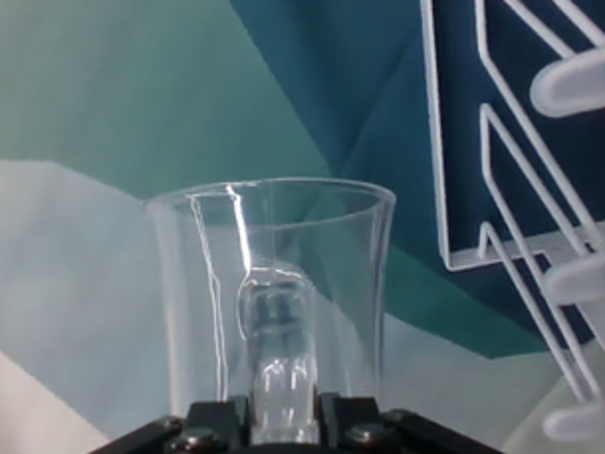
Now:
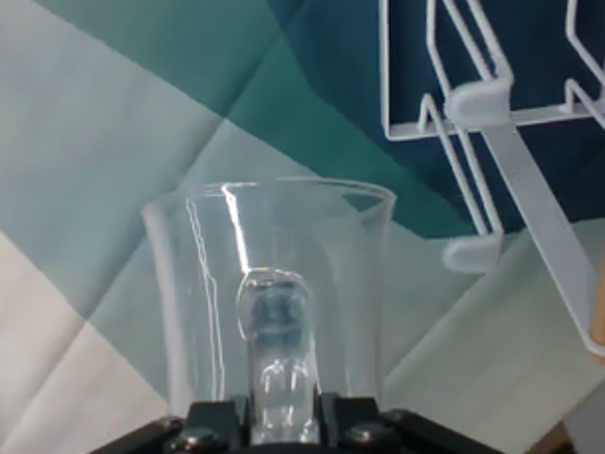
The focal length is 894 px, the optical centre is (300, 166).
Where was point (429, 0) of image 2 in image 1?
[482, 133]
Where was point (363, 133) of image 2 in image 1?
[423, 265]
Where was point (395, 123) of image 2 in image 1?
[455, 251]
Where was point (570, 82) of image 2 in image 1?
out of view
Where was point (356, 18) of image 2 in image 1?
[409, 156]
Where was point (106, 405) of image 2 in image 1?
out of view
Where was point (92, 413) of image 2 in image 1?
out of view
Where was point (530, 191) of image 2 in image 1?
out of view
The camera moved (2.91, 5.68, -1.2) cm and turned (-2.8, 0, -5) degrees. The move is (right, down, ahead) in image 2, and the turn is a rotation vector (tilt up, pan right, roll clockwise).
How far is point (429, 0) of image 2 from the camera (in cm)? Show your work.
In image 1: (482, 133)
Lens distortion: small
Without the rotation = (482, 133) rotated by (2.8, 0, 5) degrees = (487, 105)
Disparity in y = 105 - 0 = 105 px
Pixels from centre = 105 - 166 = -61 px
Depth = (focal length × move down - pixels from centre × move ahead) / disparity = (894 × 5.68 - (-61) × (-1.2)) / 105 = (5077.92 - 73.2) / 105 = 5004.72 / 105 = 47.7 cm
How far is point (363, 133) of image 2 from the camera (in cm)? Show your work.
In image 1: (423, 265)
Lens distortion: small
Without the rotation = (423, 265) rotated by (2.8, 0, 5) degrees = (415, 231)
Disparity in y = 231 - 133 = 98 px
Pixels from centre = 231 - 166 = 65 px
Depth = (focal length × move down - pixels from centre × move ahead) / disparity = (894 × 5.68 - 65 × (-1.2)) / 98 = (5077.92 - (-78)) / 98 = 5155.92 / 98 = 52.6 cm
